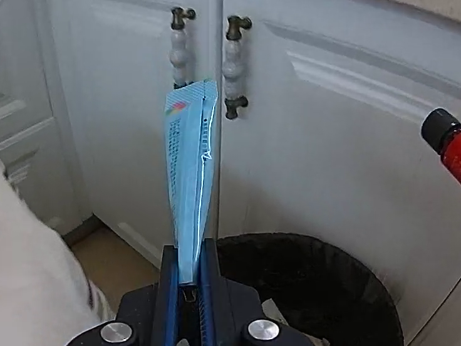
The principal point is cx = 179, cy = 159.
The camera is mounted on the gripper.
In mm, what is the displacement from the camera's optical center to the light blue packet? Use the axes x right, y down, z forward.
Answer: (1, -22, 151)
